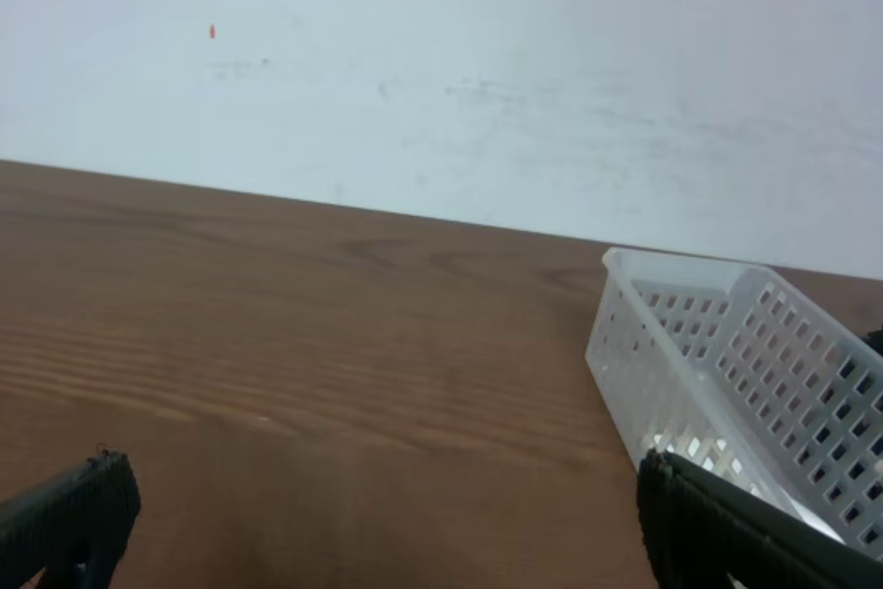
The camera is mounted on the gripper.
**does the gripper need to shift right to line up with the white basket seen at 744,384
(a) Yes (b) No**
a

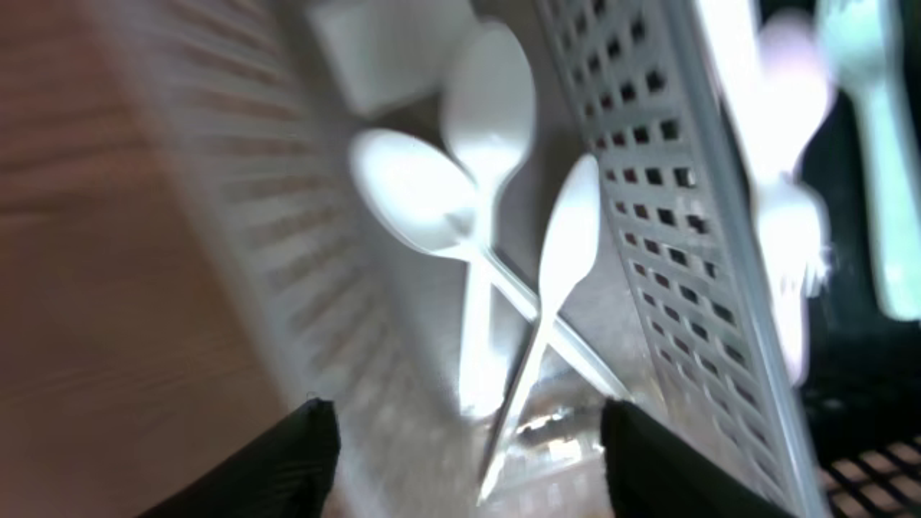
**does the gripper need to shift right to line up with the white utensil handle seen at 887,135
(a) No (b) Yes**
b

